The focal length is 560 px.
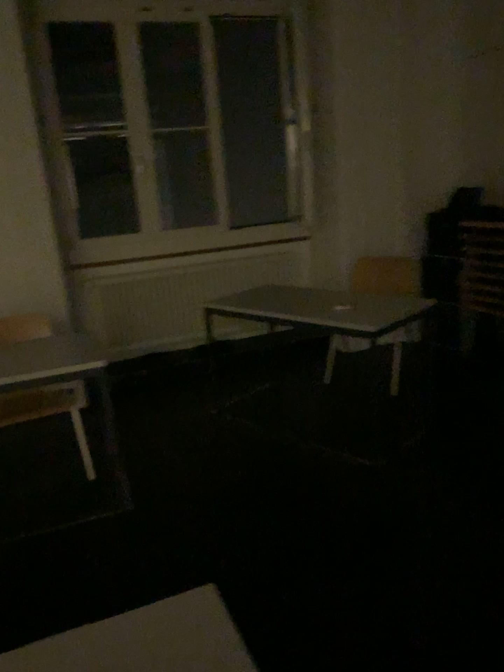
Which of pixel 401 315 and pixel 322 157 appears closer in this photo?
pixel 401 315

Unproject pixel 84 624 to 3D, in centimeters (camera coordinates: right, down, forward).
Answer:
(-33, 58, 110)

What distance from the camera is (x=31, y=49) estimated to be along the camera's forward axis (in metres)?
3.69

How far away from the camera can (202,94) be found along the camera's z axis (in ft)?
13.8

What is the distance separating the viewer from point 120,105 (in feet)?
13.2

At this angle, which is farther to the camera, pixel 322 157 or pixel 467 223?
pixel 322 157

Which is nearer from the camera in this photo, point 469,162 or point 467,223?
point 467,223

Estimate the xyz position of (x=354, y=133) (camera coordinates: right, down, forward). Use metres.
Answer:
(0.78, -1.47, 4.23)

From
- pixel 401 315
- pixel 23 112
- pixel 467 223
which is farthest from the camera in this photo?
pixel 467 223

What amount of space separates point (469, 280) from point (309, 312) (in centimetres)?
140

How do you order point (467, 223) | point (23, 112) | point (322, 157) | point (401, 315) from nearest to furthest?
point (401, 315), point (23, 112), point (467, 223), point (322, 157)

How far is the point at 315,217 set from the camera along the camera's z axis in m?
4.50

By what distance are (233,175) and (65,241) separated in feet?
4.56

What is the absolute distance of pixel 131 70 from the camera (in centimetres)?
400

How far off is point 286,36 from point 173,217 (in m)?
1.52

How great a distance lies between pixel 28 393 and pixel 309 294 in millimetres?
1691

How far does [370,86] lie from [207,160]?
1332 millimetres

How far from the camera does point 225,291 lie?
4.46 metres

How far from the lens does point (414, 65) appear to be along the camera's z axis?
4262 mm

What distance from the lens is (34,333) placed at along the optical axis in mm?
2943

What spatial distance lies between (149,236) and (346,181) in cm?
157

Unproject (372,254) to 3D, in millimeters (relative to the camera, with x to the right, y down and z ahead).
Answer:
(978, -594, 4508)

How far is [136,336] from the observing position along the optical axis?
4316mm
